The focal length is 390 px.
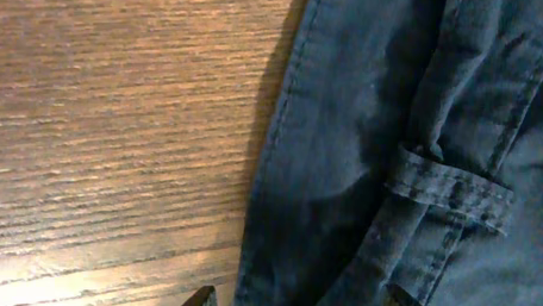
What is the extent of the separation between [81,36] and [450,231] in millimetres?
119

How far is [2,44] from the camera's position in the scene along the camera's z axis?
0.317ft

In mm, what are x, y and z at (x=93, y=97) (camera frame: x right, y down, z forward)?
(-44, -14, 101)

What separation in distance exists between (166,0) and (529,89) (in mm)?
112

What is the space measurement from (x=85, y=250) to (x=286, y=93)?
0.227ft

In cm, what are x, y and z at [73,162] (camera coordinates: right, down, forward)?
(-5.1, 0.3, 10.3)

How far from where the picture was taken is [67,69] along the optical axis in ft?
0.325

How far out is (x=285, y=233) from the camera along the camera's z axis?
0.114 m

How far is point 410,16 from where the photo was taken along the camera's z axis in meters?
0.108

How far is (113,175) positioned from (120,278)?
0.030 meters

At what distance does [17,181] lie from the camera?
4.04 inches

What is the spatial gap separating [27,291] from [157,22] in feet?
0.262

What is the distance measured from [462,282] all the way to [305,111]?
82 millimetres

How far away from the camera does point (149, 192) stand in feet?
0.351

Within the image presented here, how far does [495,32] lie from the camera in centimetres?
11.2

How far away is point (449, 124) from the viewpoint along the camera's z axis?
11.7 centimetres

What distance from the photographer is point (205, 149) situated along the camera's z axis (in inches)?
4.19

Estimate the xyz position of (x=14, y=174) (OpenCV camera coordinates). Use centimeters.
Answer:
(-6.4, 0.6, 10.2)
